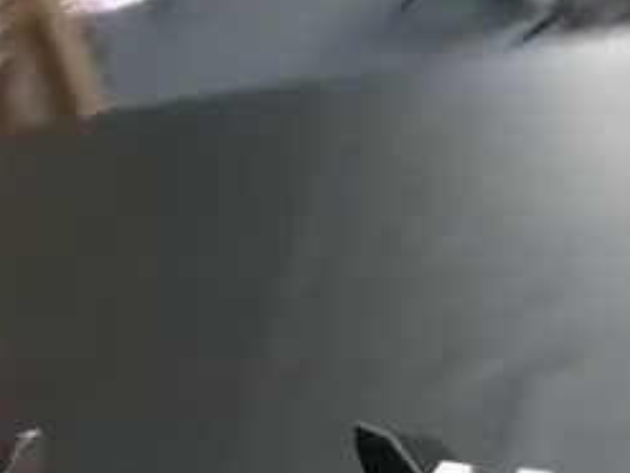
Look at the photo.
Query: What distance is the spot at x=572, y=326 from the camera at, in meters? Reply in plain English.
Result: In camera coordinates, the spot at x=572, y=326 has a depth of 0.396 meters.
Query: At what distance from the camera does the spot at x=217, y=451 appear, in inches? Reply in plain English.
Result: The z-distance from the camera to the spot at x=217, y=451 is 13.2 inches.
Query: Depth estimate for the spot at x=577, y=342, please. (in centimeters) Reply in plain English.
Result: The camera is separated from the spot at x=577, y=342 by 38.6 centimeters.
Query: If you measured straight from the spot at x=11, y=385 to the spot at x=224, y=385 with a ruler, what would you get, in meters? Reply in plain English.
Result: Taking depth into account, the spot at x=11, y=385 and the spot at x=224, y=385 are 0.108 meters apart.
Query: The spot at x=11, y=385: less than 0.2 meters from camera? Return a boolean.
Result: False
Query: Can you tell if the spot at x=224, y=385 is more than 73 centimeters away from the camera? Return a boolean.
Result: False
